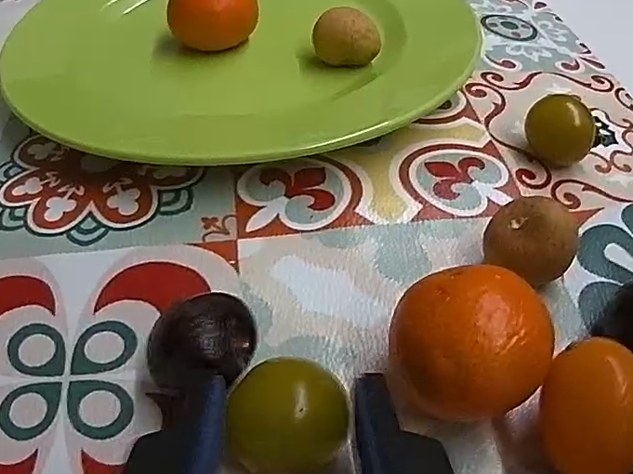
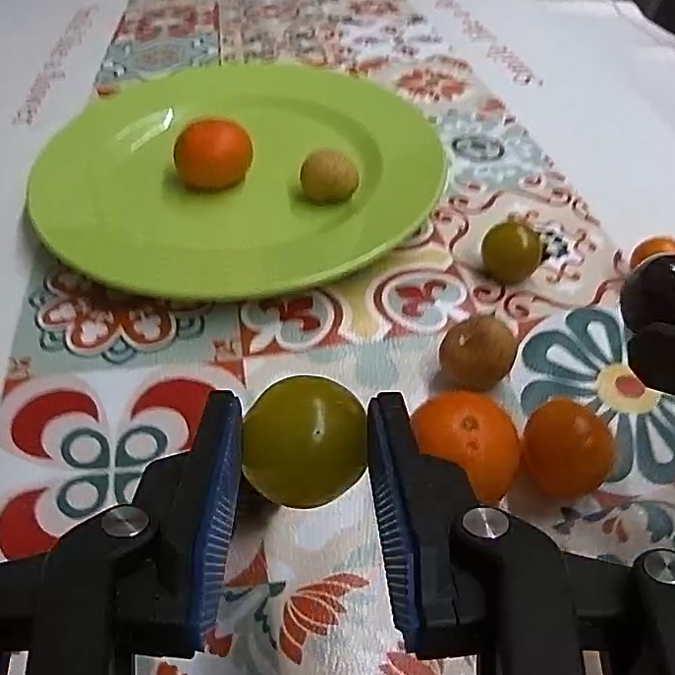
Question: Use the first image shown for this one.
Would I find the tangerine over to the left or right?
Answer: Left.

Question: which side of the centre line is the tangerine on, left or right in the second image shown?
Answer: Right.

